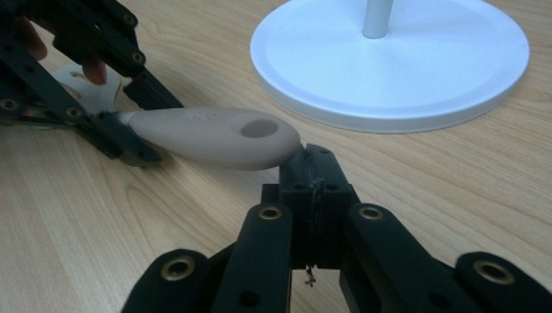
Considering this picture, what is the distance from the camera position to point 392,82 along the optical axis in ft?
0.63

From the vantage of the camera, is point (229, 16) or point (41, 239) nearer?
point (41, 239)

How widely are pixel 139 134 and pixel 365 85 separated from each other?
145 mm

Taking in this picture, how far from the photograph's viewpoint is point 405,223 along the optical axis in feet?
0.45

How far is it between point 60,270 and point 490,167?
232 mm

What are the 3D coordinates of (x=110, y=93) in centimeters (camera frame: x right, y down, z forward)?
(-13.9, -5.3, 23.7)

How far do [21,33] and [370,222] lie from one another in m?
0.20

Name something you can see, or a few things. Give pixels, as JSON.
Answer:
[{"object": "handle", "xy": [208, 133]}]

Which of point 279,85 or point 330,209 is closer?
point 330,209

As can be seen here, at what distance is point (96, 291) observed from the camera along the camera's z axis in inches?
5.28

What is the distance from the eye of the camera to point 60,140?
209 millimetres

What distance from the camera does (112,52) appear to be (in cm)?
16.3

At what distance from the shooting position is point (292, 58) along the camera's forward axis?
0.739ft

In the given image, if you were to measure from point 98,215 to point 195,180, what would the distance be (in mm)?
58

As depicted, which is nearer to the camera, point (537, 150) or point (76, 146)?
point (537, 150)

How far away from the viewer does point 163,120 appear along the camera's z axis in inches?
4.93

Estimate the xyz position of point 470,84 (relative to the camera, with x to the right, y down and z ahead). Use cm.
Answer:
(12.6, -4.6, 18.1)

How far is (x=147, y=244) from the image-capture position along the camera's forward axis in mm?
147
